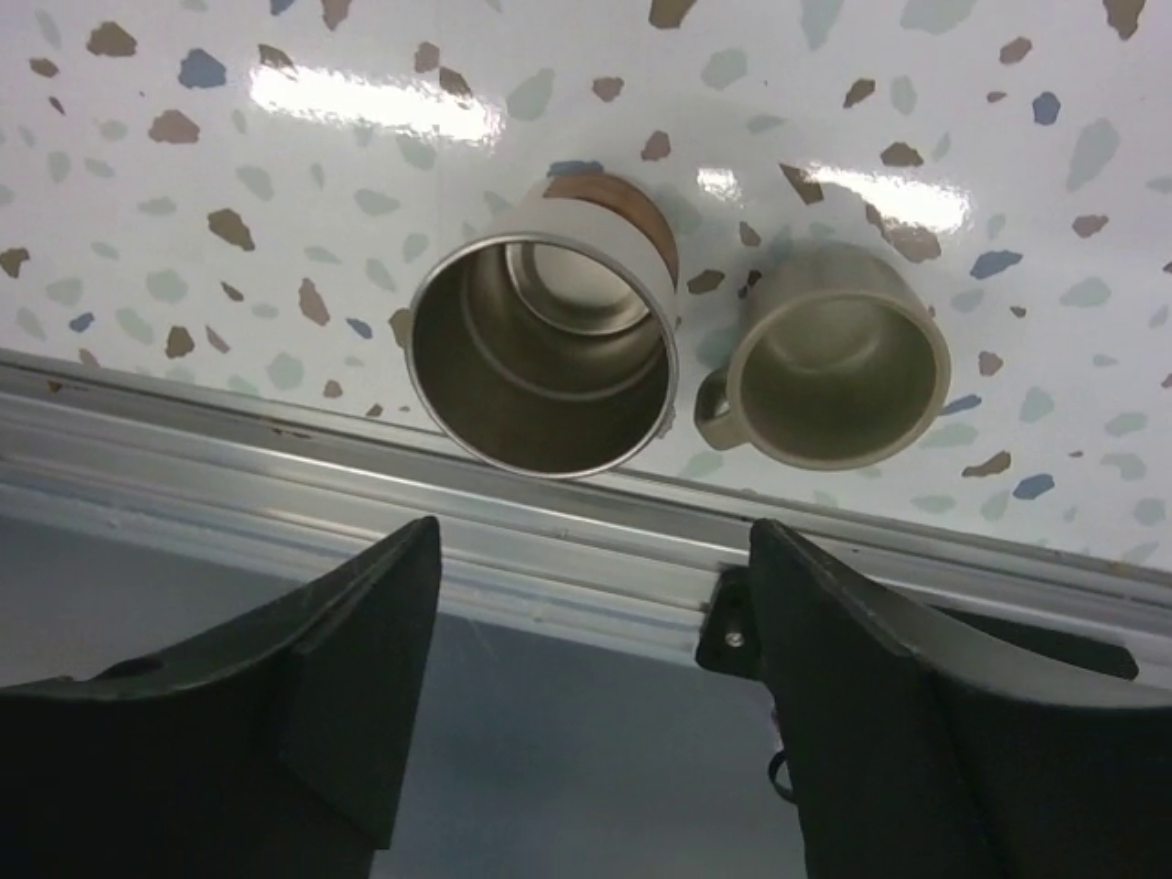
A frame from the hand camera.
Query: What would you say the width of the cream-ended cup @ <835, 376> is? Tell me briefly.
Result: 67 millimeters wide.
